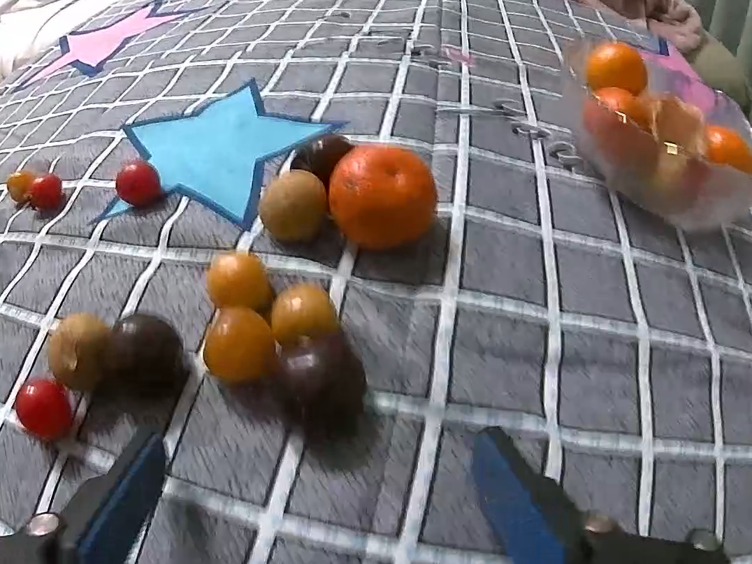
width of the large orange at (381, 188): 3.7 cm
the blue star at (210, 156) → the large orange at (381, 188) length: 10.5 cm
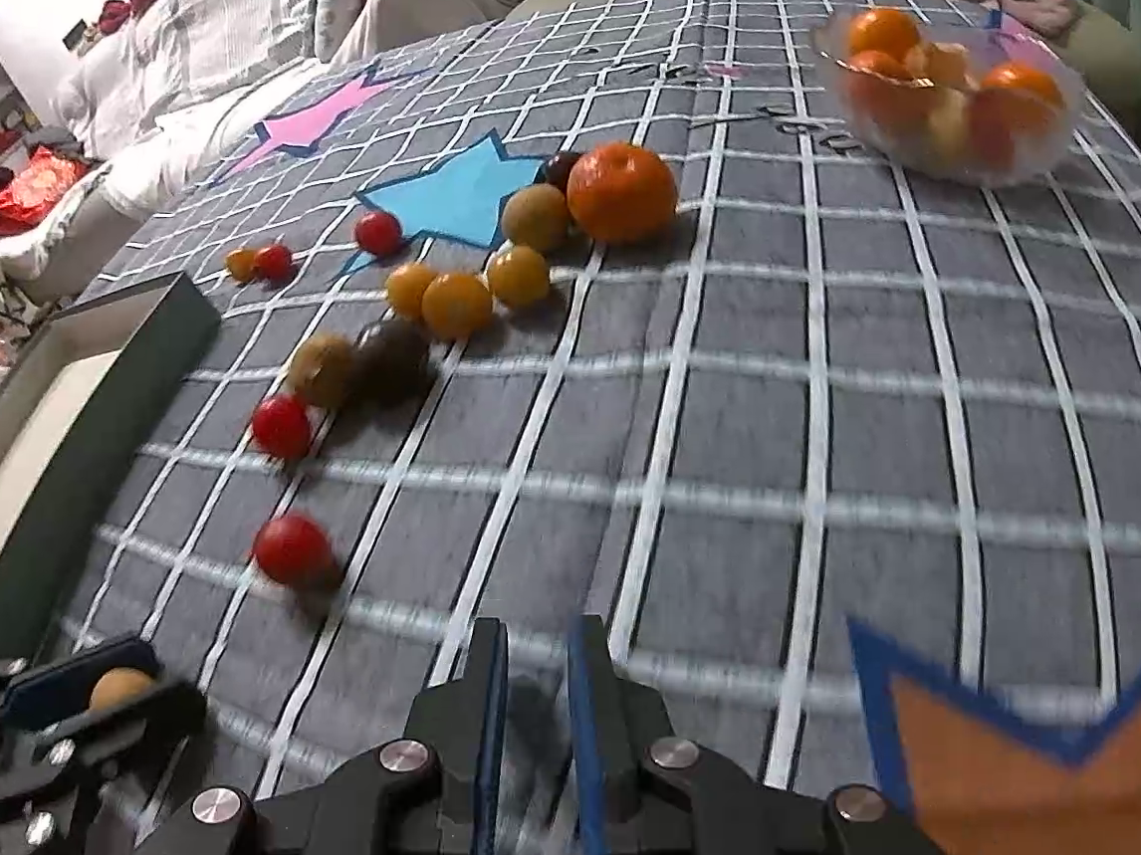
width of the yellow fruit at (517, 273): 2.0 cm
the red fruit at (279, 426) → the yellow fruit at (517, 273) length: 9.1 cm
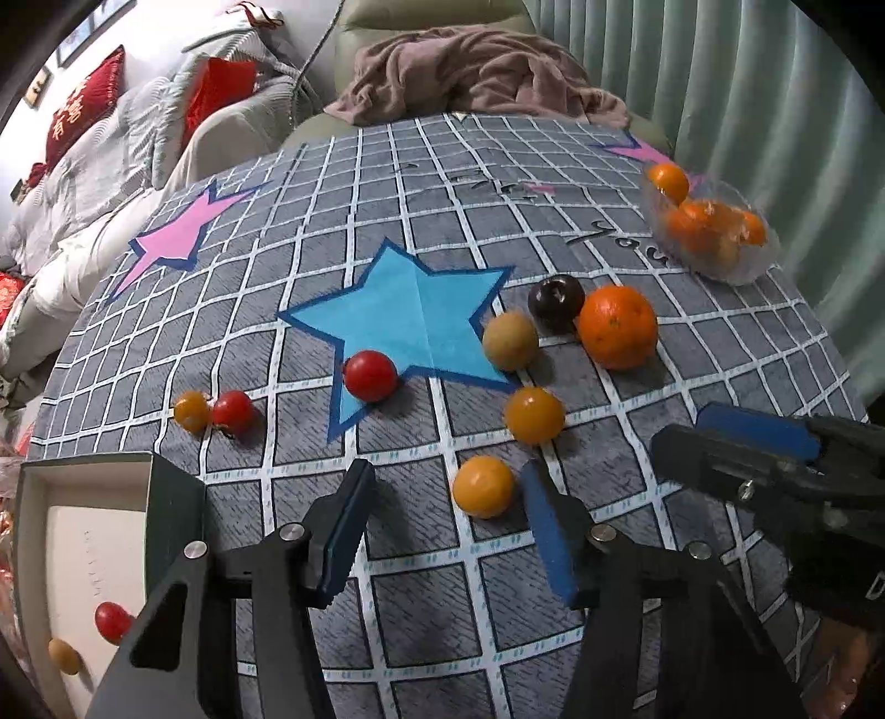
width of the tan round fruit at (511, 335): 2.4 cm
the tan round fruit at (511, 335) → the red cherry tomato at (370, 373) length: 6.0 cm
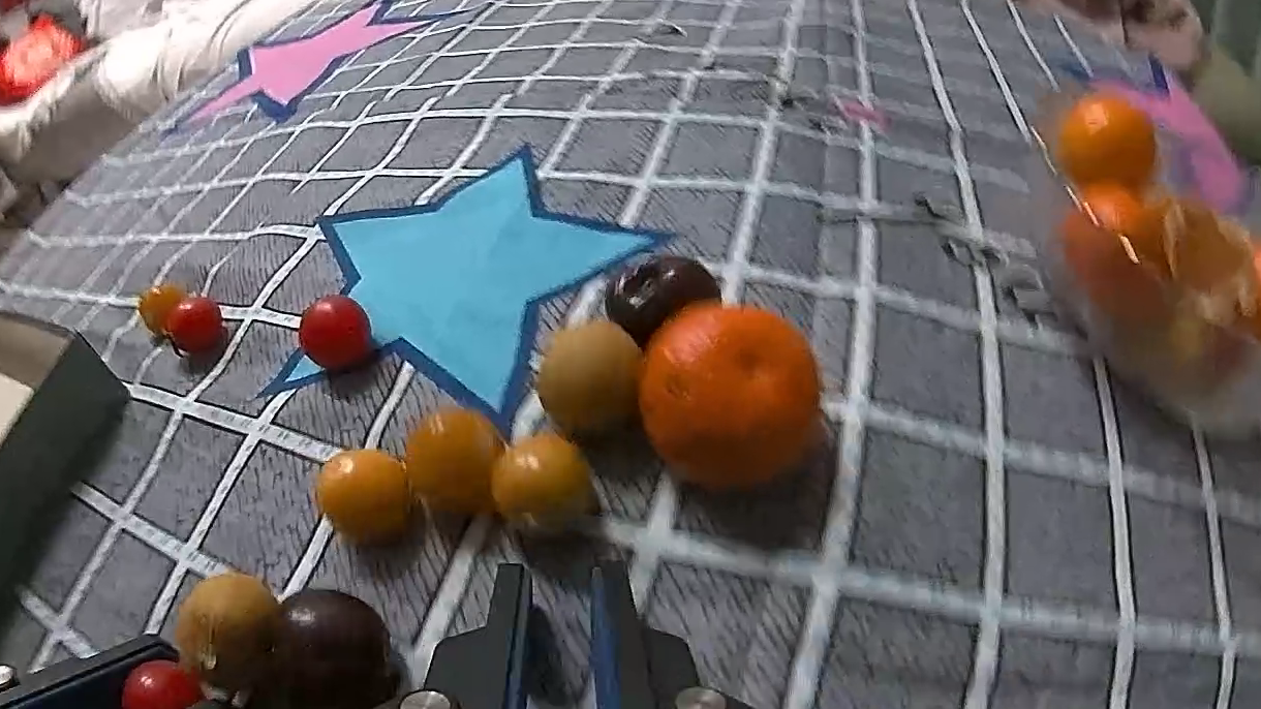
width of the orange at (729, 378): 3.7 cm
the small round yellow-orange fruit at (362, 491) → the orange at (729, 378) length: 8.2 cm
